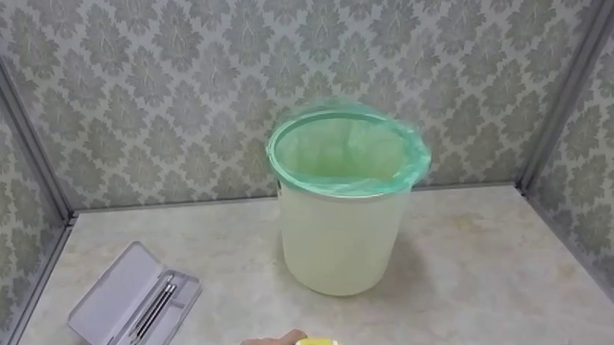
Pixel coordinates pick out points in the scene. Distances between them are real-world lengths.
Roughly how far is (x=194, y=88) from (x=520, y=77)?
0.705 metres

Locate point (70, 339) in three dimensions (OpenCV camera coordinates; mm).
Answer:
(-429, 305, 668)

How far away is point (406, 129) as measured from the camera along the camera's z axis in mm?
710

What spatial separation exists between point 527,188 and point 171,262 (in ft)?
2.969

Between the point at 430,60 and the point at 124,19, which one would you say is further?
the point at 430,60

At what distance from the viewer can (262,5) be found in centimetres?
73.0

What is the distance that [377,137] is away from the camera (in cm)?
74.9

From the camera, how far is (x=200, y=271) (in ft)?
2.629

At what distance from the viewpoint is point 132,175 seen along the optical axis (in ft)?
3.054

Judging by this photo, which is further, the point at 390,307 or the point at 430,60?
the point at 430,60

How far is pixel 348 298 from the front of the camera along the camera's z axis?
30.26 inches

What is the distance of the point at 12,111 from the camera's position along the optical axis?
76.0 cm

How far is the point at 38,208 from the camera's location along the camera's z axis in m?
0.868

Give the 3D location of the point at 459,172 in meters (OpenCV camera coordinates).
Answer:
(0.388, -0.001, 1.069)

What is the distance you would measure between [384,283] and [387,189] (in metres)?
0.286

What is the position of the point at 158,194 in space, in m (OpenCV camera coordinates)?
(-0.382, 0.058, 0.979)

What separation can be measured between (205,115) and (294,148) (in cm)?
23.7

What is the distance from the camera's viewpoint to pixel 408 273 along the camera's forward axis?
0.831 m

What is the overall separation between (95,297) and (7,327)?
248mm

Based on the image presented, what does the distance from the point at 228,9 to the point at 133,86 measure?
26.0 centimetres
